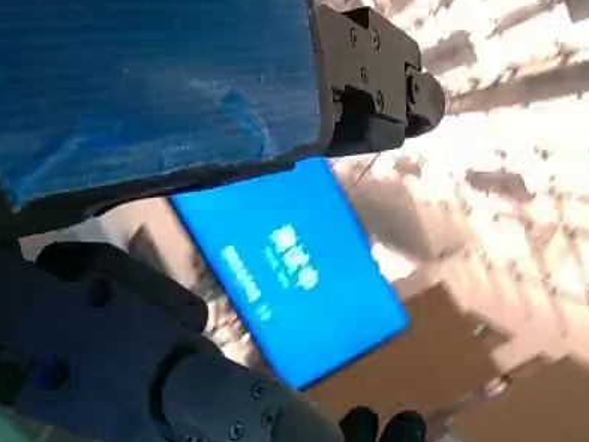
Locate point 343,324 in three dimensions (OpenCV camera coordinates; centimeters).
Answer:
(11.3, 23.5, 131.7)

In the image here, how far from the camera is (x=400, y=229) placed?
561.3 centimetres

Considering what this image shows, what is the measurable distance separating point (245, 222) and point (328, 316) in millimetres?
282

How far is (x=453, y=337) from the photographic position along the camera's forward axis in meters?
3.689

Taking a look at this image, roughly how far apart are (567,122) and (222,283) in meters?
2.938

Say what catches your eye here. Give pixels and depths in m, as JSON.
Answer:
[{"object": "blue screen", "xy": [297, 273], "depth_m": 1.292}]

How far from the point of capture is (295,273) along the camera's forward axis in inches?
50.87

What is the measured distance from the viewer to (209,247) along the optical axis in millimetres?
1256

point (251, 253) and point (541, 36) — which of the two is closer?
point (251, 253)

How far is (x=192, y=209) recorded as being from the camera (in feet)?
4.087

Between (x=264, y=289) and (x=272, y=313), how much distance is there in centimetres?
5.6

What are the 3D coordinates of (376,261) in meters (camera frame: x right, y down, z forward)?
(0.188, 0.093, 1.328)

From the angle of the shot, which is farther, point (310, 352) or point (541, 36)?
point (541, 36)

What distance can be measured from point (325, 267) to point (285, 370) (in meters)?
0.248

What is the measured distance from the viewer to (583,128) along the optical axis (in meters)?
3.339

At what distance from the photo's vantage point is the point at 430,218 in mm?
5592

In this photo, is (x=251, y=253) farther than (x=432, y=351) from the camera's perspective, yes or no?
No

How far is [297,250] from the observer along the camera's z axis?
50.73 inches
